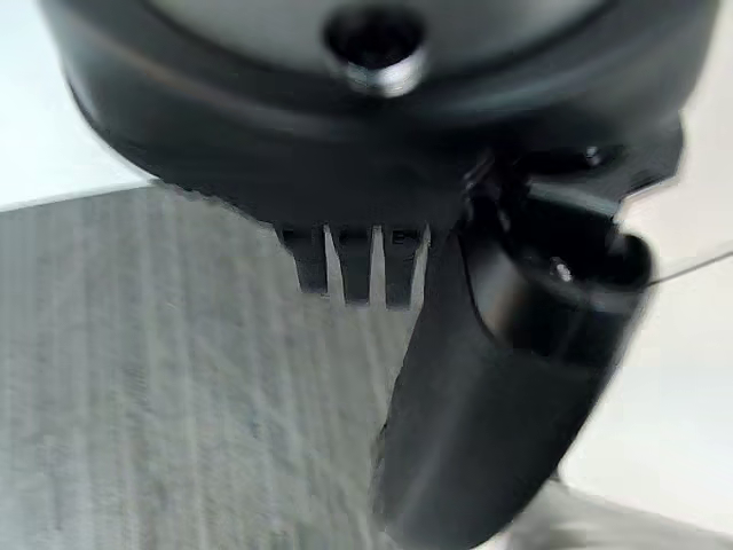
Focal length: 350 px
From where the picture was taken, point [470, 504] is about 9 centimetres away.
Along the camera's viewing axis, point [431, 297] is 7 centimetres out.
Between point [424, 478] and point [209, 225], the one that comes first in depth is point [424, 478].
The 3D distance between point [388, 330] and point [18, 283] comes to 62 centimetres.
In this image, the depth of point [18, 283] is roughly 57 centimetres.
